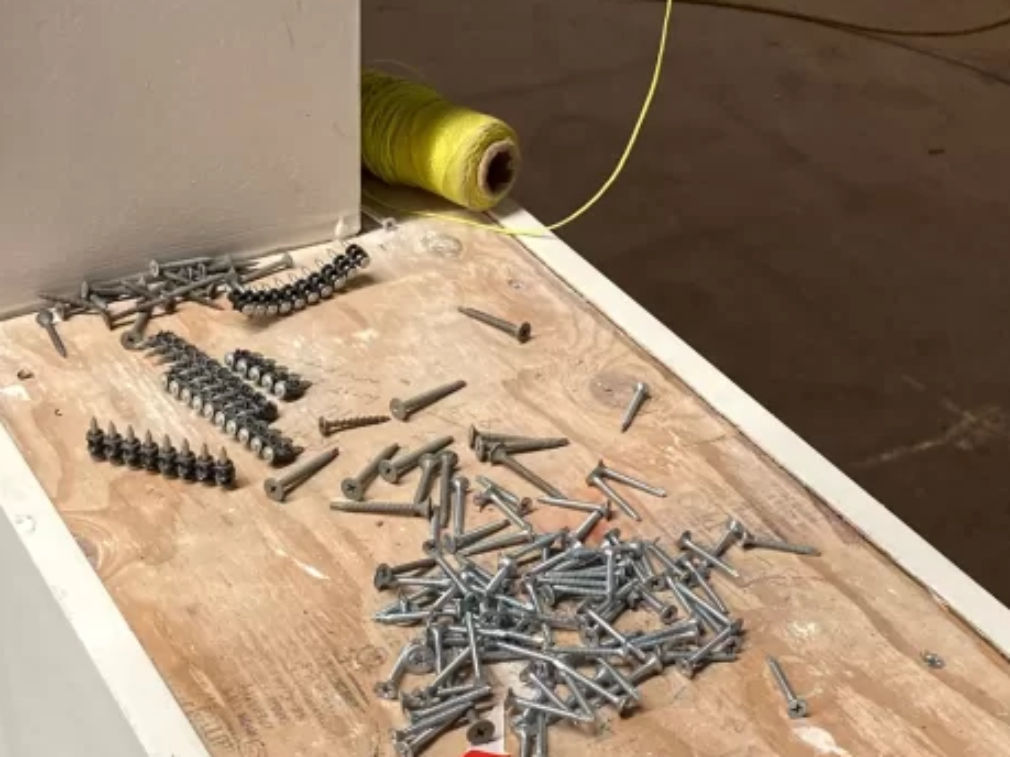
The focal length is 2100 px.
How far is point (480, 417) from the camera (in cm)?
88.9
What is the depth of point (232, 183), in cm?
96.2
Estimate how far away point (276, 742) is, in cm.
72.2
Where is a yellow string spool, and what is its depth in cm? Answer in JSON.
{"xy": [436, 144], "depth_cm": 101.2}
